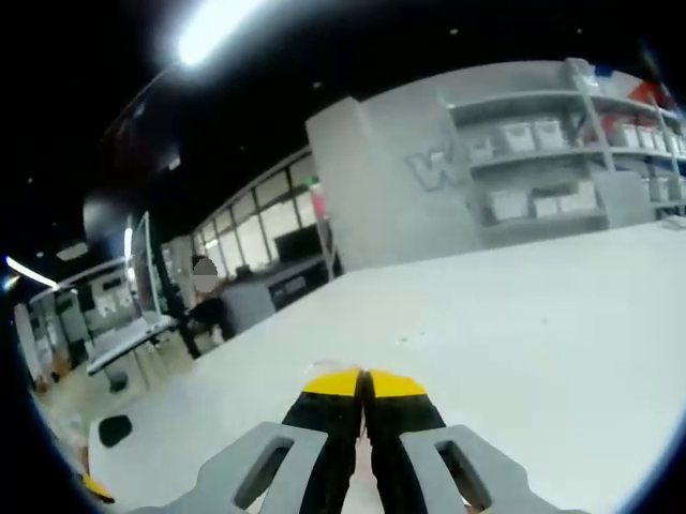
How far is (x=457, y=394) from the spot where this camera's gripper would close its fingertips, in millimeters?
155

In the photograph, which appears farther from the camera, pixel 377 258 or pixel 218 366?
pixel 377 258

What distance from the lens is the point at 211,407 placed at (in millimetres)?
256

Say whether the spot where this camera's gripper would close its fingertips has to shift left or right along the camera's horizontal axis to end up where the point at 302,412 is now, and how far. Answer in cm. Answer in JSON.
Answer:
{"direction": "left", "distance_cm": 3.0}

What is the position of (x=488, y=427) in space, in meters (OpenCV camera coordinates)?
(0.122, 0.151, 0.146)

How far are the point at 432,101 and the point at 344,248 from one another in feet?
6.993

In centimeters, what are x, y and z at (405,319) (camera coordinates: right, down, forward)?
(9.8, 10.9, 44.7)

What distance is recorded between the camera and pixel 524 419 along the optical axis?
0.132 meters

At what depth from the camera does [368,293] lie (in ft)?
2.277

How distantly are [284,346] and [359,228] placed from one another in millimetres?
2345

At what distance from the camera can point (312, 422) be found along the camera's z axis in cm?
6.0

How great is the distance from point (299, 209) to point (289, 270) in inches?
66.14

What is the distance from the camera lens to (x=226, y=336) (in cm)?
236.8

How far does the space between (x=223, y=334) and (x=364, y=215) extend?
7.445 feet

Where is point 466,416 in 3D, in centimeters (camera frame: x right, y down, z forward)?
(10.9, 15.1, 17.2)

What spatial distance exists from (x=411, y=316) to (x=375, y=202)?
228.5 cm

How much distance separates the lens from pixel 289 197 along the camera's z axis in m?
3.627

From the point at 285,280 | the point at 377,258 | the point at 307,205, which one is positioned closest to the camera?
the point at 285,280

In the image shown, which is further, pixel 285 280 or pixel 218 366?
pixel 285 280

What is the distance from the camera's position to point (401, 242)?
2.582 metres

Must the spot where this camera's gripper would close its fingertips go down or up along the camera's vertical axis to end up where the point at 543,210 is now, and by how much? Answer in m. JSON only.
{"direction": "up", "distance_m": 0.571}

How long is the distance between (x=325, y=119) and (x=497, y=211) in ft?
7.570

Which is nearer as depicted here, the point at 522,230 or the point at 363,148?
the point at 522,230

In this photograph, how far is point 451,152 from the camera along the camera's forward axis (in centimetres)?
212.8

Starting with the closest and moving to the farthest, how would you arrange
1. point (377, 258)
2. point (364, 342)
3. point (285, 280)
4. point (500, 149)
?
point (364, 342) → point (500, 149) → point (285, 280) → point (377, 258)

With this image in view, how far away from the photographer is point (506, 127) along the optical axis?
1.314 m

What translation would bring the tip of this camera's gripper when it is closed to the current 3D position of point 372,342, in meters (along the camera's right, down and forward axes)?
(0.016, 0.081, 0.263)
